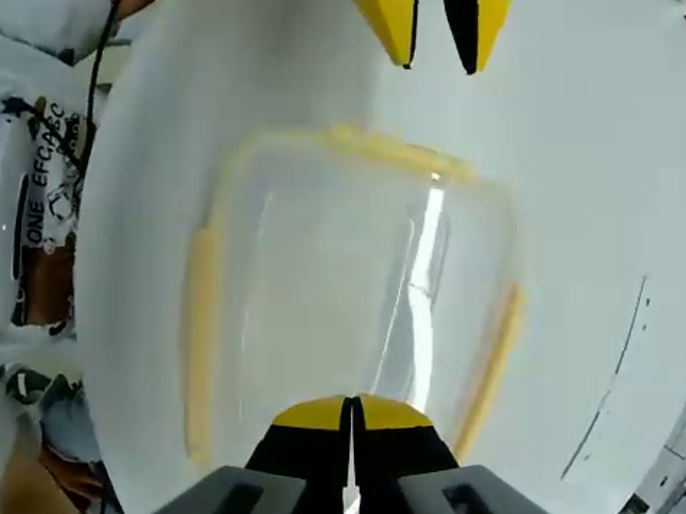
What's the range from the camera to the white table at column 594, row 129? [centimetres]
Approximately 19.9 cm
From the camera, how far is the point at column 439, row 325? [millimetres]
Approximately 199 mm
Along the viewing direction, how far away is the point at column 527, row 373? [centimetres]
Approximately 21.3 cm
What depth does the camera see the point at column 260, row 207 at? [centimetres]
Approximately 17.9 cm
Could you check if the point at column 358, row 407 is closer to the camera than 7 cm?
No
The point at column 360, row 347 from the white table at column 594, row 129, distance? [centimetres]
Approximately 29.4 cm
